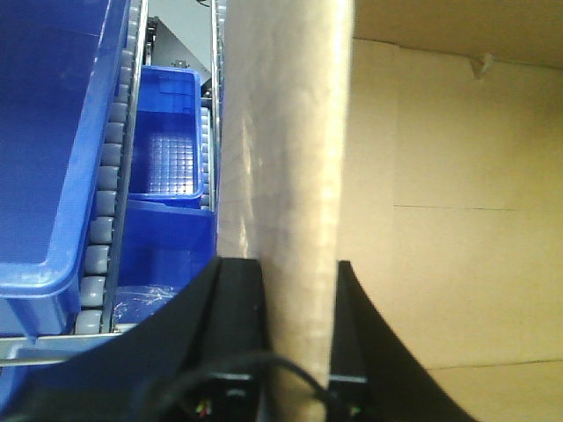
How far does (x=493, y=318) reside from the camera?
362 millimetres

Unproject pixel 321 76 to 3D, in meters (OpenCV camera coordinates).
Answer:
(0.010, -0.022, 0.084)

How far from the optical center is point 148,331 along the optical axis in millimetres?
79

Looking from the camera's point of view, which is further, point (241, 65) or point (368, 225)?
point (368, 225)

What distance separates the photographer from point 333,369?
7.5 centimetres

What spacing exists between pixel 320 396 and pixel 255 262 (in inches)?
1.63

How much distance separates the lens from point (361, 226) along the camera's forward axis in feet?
1.124

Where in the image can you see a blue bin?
(168, 149)

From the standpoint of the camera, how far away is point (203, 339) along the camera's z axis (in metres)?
0.082

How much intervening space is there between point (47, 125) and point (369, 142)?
0.408 metres

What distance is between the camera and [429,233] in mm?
356

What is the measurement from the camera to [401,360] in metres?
0.078

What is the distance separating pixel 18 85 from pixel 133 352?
0.607 metres

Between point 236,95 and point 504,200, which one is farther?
point 504,200

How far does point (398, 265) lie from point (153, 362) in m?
0.305

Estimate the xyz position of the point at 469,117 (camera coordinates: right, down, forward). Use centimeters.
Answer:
(16.7, -6.2, 37.0)

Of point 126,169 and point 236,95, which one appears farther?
point 126,169

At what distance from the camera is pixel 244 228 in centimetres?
13.3
